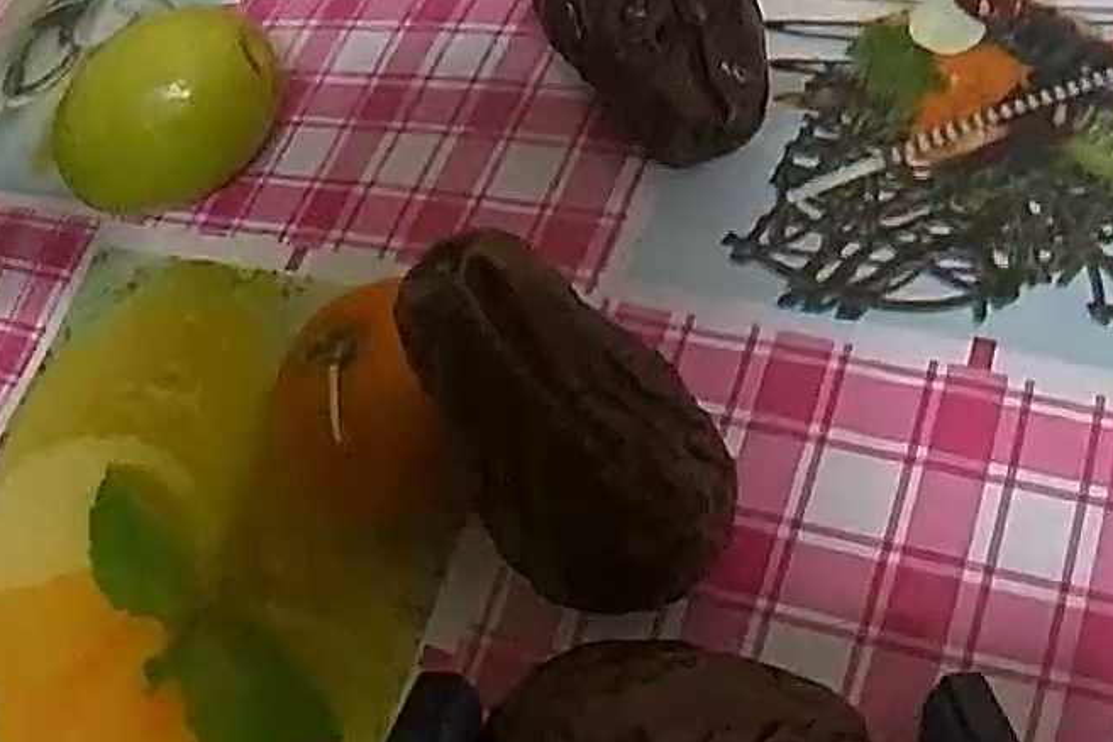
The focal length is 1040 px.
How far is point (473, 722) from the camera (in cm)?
11.3
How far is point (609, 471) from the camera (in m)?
0.11
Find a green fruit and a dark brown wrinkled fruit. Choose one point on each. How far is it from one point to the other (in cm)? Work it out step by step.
Green fruit: pixel (165, 110), depth ≈ 16.7 cm
Dark brown wrinkled fruit: pixel (597, 470), depth ≈ 11.3 cm
Gap in the image plane ≈ 10.7 cm
Depth gap = 16.7 - 11.3 = 5.4 cm
Straight-line distance = √(gap in the image plane² + depth gap²) = √(10.7² + 5.4²) = 12.0 cm
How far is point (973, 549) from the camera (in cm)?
13.4
